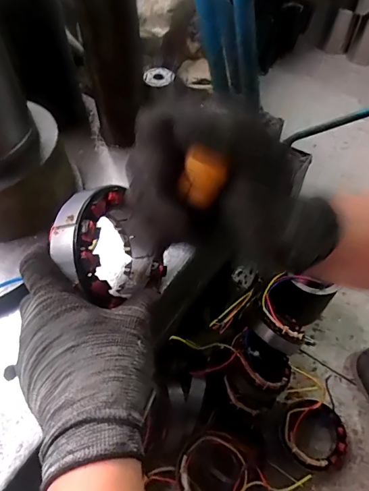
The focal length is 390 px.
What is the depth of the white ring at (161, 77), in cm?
48.2
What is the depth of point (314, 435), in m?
0.65
